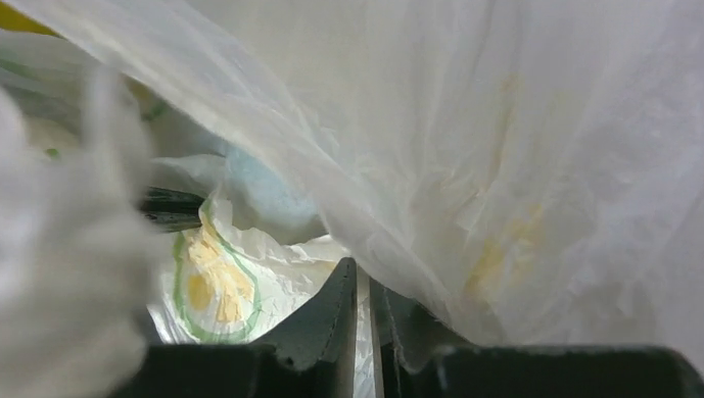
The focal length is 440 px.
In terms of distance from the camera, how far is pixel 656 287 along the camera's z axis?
118 mm

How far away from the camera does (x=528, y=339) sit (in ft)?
0.43

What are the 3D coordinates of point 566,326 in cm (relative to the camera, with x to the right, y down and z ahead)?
(6.4, 3.8, 12.8)

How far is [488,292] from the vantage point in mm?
132

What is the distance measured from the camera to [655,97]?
0.11 metres

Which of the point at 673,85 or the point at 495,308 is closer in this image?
the point at 673,85

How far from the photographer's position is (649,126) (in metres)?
0.11

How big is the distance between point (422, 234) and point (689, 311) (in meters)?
0.08

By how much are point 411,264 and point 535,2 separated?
0.266 feet

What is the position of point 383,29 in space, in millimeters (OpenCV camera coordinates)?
(10, -52, 136)

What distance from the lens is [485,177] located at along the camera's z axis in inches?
5.12

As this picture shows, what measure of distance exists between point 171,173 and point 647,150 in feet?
0.53

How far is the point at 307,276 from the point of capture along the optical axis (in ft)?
0.51

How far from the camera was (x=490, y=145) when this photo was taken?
0.423ft

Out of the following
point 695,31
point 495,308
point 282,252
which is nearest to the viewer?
point 695,31

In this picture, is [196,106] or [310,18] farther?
[196,106]

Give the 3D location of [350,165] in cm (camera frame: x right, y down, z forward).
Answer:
(0.0, -1.1, 14.5)

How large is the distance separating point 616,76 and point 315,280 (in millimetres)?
110

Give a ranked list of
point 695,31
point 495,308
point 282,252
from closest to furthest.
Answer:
point 695,31 < point 495,308 < point 282,252

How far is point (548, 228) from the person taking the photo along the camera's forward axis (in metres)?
0.12

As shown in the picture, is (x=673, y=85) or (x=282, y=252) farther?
(x=282, y=252)

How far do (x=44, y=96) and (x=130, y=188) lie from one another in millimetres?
70

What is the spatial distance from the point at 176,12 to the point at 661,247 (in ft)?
0.59
